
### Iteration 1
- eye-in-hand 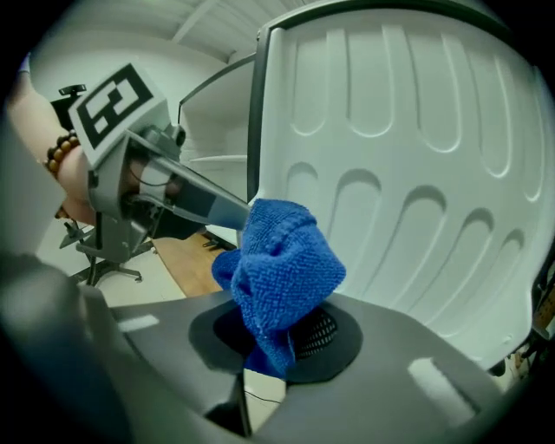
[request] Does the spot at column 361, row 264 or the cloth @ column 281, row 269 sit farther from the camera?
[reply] the spot at column 361, row 264
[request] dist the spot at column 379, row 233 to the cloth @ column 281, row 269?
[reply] 10.7 centimeters
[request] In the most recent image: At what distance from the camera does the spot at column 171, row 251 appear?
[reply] 32.9 centimeters

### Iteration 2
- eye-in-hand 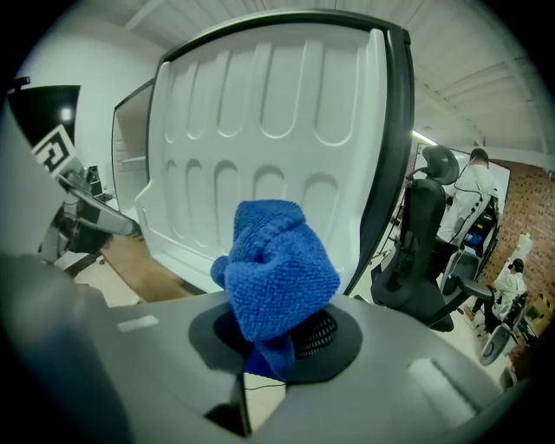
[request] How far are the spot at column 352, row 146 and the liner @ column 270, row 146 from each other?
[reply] 8.1 centimeters
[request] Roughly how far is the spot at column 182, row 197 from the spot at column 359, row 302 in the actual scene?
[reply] 26.4 centimeters
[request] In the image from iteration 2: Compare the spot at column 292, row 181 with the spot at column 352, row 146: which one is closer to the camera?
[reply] the spot at column 352, row 146
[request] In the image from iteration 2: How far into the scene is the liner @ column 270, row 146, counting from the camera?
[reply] 12.7 centimeters
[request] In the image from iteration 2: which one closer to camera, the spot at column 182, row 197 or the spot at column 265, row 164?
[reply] the spot at column 265, row 164
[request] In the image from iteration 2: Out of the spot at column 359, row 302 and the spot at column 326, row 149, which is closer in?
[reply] the spot at column 359, row 302
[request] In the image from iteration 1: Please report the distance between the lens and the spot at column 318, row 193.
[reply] 13.5 centimeters
